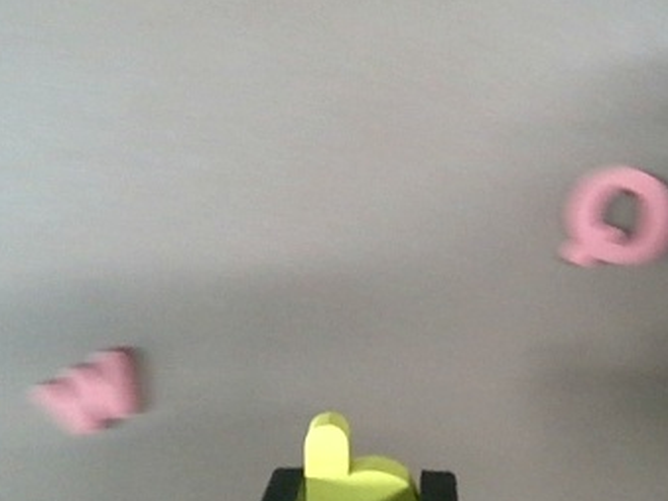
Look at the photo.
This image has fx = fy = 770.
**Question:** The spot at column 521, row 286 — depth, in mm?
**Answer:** 262 mm

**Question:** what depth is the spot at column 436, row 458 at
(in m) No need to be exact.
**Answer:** 0.27 m

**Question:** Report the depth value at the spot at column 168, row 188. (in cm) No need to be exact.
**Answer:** 28 cm

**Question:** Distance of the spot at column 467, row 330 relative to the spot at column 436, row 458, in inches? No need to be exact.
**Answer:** 2 in

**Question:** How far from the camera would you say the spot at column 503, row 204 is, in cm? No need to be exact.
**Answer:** 26 cm

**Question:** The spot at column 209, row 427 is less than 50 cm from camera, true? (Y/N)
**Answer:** Y

